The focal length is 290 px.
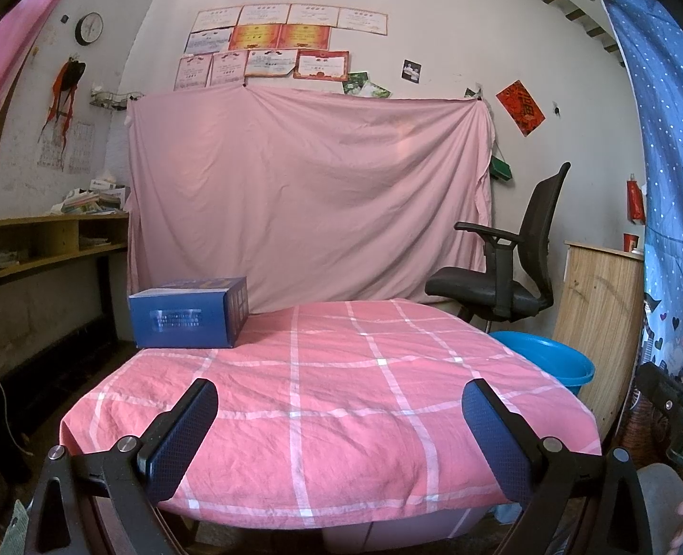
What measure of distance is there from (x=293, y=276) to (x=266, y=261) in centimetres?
14.6

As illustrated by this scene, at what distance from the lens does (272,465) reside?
0.605 feet

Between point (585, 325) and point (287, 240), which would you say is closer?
point (585, 325)

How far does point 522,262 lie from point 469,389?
1.25 meters

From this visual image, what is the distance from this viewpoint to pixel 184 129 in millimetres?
1144

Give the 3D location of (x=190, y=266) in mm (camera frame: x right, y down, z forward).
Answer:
(-719, -64, 1258)

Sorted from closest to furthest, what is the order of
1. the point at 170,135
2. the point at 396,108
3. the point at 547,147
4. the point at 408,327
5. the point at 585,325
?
1. the point at 408,327
2. the point at 585,325
3. the point at 170,135
4. the point at 396,108
5. the point at 547,147

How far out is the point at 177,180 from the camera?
46.33 inches

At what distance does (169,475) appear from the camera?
5.8cm

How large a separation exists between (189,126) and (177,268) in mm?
705

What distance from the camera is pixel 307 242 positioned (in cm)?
134.7

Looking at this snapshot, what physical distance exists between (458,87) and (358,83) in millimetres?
594

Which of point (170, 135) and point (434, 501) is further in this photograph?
point (170, 135)

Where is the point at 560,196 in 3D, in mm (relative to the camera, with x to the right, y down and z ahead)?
(1483, -582, 1517)

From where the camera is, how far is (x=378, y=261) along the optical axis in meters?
1.39

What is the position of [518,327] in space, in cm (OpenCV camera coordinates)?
(111.9, 29.9, 158.4)

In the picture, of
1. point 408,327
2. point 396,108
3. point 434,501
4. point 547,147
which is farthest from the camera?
point 547,147

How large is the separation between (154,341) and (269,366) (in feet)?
0.54

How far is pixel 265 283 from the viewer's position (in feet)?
4.42

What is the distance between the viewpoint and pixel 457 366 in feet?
1.06

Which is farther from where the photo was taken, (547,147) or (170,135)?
(547,147)

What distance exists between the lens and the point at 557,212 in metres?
1.53
